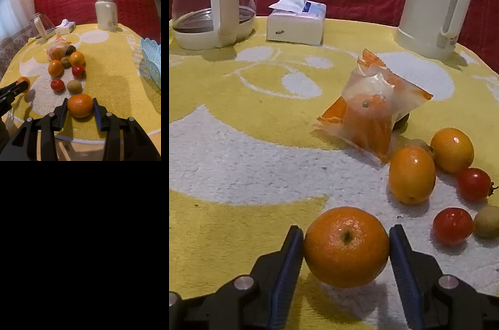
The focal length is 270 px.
1. Estimate depth: pixel x=364, y=36. I need it in inches. Return JSON.
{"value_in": 18.4}
2. Estimate the camera's range to the yellow towel seen at x=177, y=225. I need it in inches. Return JSON.
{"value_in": 6.0}
3. whether pixel x=445, y=107 is farther from the viewer than pixel x=339, y=55
Return JSON.
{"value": false}
4. What depth does the camera see pixel x=260, y=27 at in inches? Return JSON.
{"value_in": 17.1}
5. Say which is more distant from the camera: pixel x=479, y=267 or pixel x=335, y=213. Return JSON.
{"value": "pixel x=479, y=267"}
